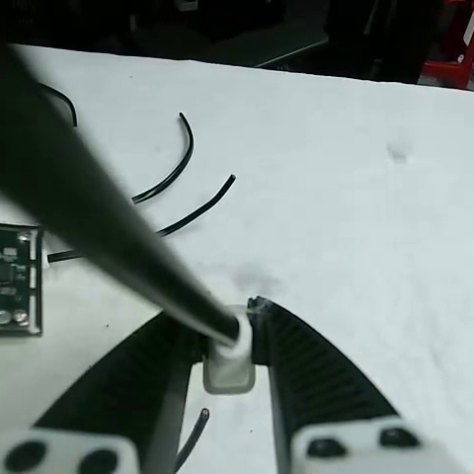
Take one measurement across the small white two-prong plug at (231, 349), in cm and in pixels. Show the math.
Physical size ≈ 1.1 cm
Endpoints: (210, 351), (251, 349)
Size in the image = √((251 - 210)² + (351 - 349)²) = 41 px
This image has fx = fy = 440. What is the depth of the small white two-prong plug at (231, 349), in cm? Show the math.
Depth = focal length · physical size / size in the image = 440 · 1.1 / 41 = 11.8 cm
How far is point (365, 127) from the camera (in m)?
0.386
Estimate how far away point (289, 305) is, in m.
0.259
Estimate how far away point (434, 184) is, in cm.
34.2
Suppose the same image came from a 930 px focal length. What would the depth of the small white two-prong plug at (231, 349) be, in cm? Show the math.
Depth = focal length · physical size / size in the image = 930 · 1.1 / 41 = 25.0 cm
